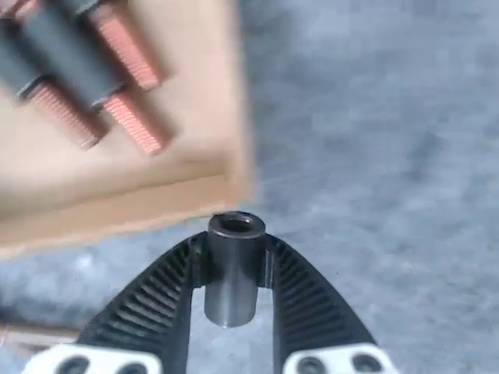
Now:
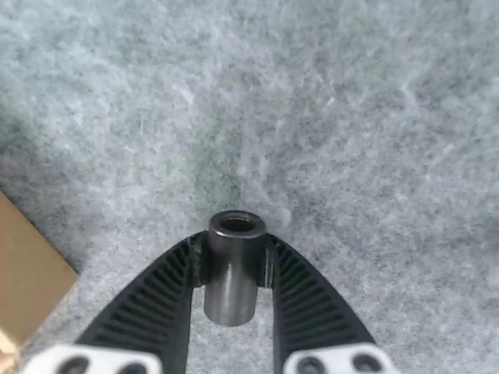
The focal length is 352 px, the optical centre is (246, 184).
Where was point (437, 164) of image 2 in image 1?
out of view
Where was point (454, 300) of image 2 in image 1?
out of view
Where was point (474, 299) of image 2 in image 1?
out of view
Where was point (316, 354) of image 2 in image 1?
on the gripper
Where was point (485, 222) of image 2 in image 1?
out of view
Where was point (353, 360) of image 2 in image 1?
on the gripper
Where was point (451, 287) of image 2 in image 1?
out of view
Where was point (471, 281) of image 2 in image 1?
out of view
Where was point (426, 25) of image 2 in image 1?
out of view
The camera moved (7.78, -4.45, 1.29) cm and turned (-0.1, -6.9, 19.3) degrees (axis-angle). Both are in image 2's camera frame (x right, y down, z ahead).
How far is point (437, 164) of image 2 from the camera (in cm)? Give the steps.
In image 1: out of view, so can't triangulate
Depth: about 11.6 cm
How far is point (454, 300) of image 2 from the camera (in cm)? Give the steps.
In image 1: out of view, so can't triangulate
Depth: about 13.1 cm
